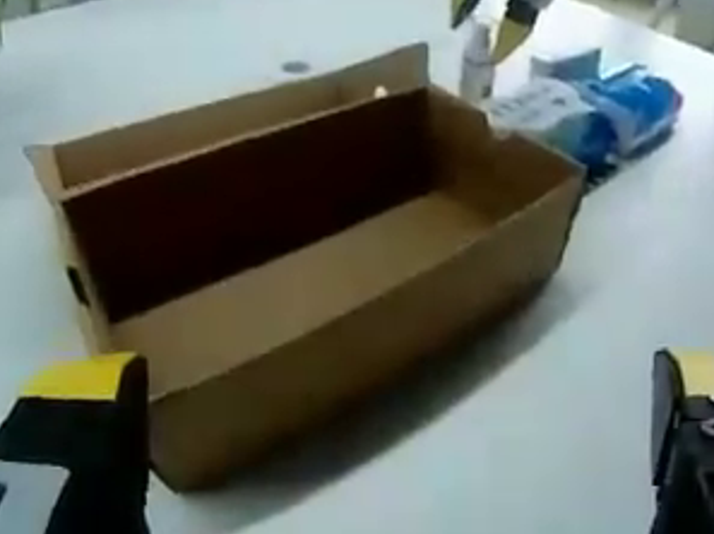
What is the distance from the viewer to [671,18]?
1.971m

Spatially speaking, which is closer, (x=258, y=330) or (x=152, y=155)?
(x=258, y=330)

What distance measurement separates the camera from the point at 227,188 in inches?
12.67

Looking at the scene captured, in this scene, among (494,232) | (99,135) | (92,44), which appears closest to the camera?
(494,232)

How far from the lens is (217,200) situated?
1.055 feet

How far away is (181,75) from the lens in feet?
1.915

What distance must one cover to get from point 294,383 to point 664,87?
50.2 cm

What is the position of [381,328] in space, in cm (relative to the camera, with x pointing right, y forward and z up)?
(1.1, 24.2, -2.9)

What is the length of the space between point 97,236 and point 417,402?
0.694 ft

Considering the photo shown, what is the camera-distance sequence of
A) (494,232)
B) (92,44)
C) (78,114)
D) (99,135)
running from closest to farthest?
1. (494,232)
2. (99,135)
3. (78,114)
4. (92,44)

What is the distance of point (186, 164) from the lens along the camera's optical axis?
0.975 ft

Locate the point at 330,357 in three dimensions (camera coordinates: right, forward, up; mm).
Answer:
(-12, 231, -42)

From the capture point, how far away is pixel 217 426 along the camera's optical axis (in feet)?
0.707

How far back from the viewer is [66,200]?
263 millimetres

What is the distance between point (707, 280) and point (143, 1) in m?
1.025

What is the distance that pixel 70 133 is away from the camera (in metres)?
0.481

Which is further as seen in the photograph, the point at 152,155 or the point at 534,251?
the point at 152,155

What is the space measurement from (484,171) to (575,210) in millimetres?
86

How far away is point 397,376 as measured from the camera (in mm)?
287

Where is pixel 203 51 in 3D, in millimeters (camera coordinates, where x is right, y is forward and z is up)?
(-221, 644, 290)

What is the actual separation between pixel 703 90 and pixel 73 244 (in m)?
0.790

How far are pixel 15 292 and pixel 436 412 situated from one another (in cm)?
30.6

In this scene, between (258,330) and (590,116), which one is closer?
(258,330)
